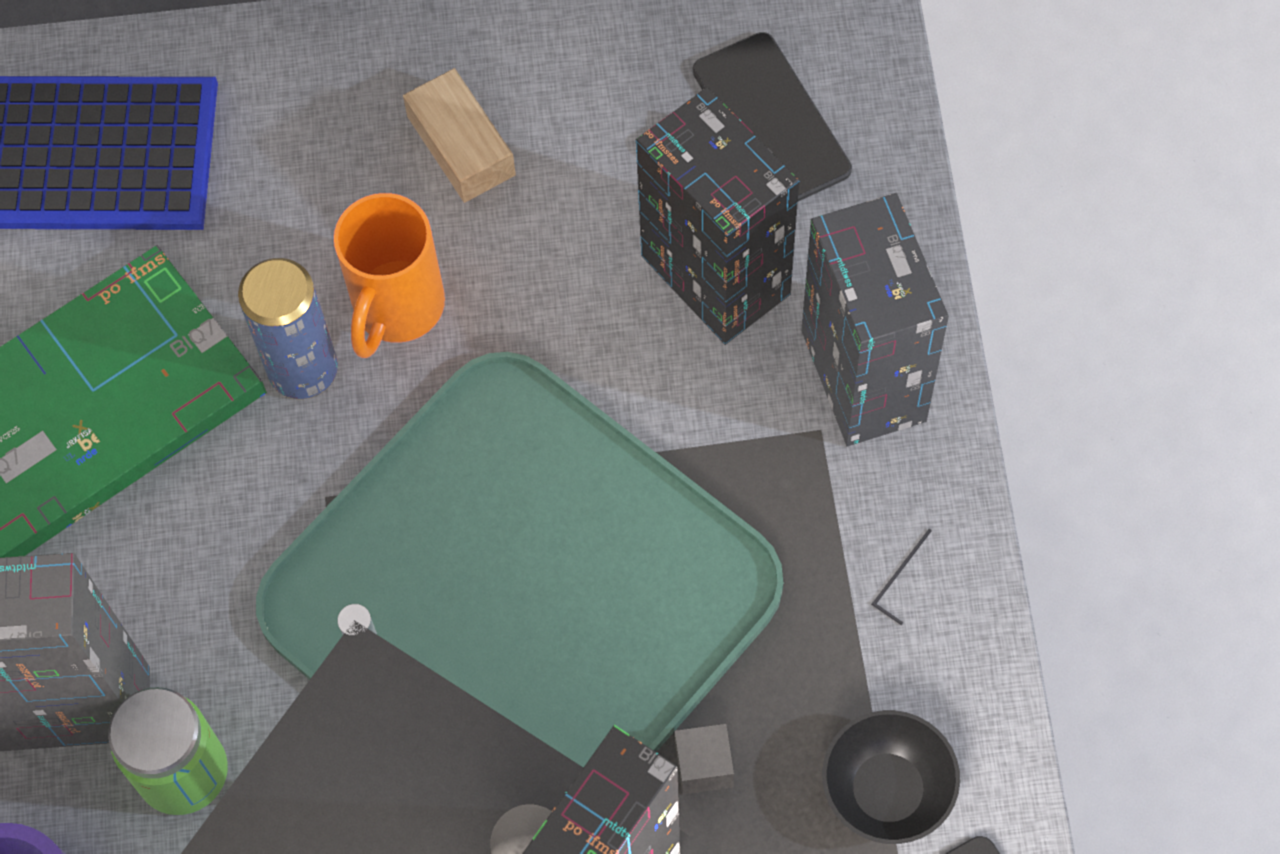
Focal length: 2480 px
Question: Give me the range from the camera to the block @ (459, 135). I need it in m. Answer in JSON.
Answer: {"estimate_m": 1.89}

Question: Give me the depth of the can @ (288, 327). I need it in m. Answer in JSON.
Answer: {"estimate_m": 1.73}

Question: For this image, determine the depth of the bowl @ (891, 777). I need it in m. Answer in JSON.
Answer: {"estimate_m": 1.72}

